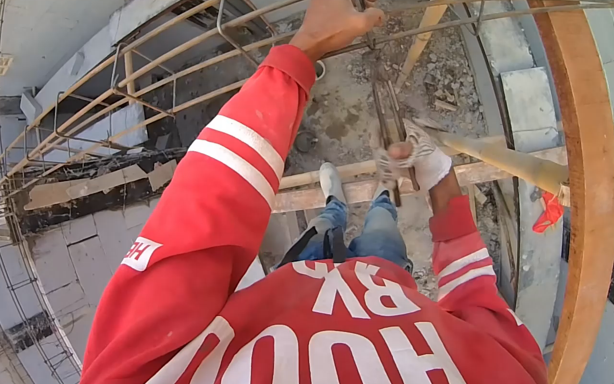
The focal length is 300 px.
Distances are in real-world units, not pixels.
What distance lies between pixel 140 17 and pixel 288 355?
2191 mm

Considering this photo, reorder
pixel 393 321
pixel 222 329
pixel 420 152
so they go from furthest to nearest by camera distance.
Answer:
pixel 420 152, pixel 393 321, pixel 222 329

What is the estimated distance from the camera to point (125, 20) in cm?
157.9

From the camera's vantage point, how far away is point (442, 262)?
448 millimetres

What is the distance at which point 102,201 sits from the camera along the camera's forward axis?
1.25 m

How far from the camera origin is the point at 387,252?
23.87 inches

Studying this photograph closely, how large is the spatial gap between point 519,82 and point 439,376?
5.056ft

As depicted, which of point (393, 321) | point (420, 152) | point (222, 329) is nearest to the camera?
point (222, 329)

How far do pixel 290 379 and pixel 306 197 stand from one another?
1.32m

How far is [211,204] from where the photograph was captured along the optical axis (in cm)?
27.0

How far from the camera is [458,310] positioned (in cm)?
37.6

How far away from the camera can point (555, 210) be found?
1.16m

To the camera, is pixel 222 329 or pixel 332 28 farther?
pixel 332 28

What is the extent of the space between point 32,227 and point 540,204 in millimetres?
2447

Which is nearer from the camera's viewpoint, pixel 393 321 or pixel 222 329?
pixel 222 329

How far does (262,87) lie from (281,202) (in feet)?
4.28

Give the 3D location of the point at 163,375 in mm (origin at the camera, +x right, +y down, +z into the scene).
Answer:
(-105, 141, 172)

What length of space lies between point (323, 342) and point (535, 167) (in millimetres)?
561

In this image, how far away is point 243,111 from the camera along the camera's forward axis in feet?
0.98

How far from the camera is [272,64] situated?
308mm

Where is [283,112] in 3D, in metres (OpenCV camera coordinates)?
(-0.026, -0.086, 0.314)

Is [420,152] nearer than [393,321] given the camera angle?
No

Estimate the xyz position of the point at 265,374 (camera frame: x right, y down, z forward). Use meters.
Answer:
(-0.031, 0.148, 0.204)
